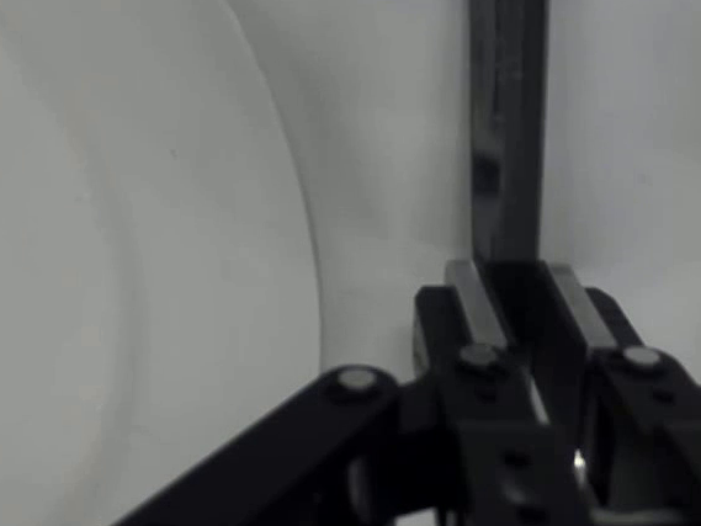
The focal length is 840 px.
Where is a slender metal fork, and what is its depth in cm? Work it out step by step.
Position in the image: (510, 58)
Edge pixels: (467, 68), (546, 68)
Size in pixels = 546 − 467 = 79 px
True size ≈ 1.5 cm
Distance from the camera = focal length × true size ÷ size in pixels = 840 × 1.5 ÷ 79 = 15.9 cm
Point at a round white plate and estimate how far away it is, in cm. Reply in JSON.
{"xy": [210, 144], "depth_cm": 17.2}
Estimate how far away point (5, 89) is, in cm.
18.0
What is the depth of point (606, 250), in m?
0.18
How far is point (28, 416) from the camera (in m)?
0.20
